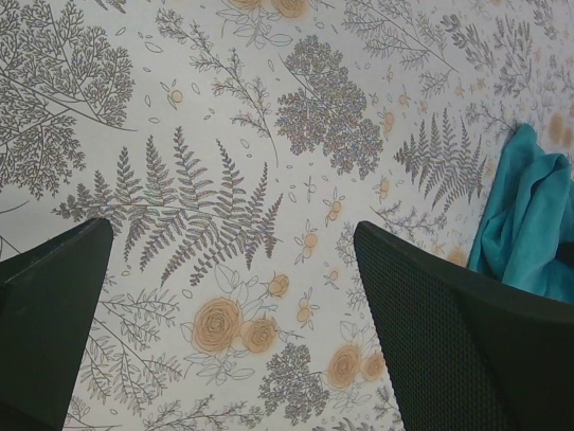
How far ahead of your fingertips is the teal cloth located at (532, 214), counting only the way the gripper faces?
Options: 25.6 cm | 18.0 cm
18.0 cm
So is the teal cloth left of the fingers, or right of them?
Options: left | right
right
